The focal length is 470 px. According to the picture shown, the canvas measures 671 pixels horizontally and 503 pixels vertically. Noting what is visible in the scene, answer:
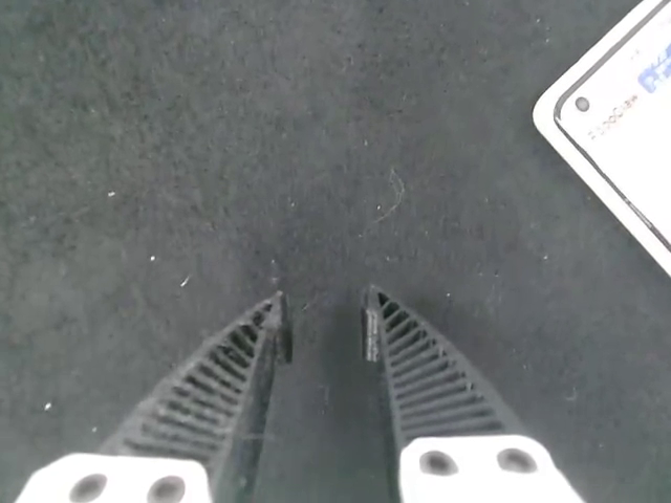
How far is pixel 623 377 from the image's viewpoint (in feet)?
0.483

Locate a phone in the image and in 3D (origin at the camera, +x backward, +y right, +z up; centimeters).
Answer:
(618, 136), at (-14.9, 9.1, 3.5)

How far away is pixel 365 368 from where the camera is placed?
0.135 m

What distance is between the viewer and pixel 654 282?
0.493 feet

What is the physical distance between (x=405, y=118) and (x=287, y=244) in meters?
0.053

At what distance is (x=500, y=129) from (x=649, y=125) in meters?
0.047

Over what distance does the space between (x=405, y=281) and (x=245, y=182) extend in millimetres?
58

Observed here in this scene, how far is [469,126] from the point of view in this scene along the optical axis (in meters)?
0.148

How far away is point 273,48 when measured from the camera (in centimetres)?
14.5

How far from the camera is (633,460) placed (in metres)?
0.146

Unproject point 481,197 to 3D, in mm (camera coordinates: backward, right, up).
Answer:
(-147, 48, 16)

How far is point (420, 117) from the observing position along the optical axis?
0.147 metres

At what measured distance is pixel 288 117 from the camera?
5.67 inches

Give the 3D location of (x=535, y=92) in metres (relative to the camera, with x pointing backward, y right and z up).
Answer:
(-0.151, 0.066, 0.049)

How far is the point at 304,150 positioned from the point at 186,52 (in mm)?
46
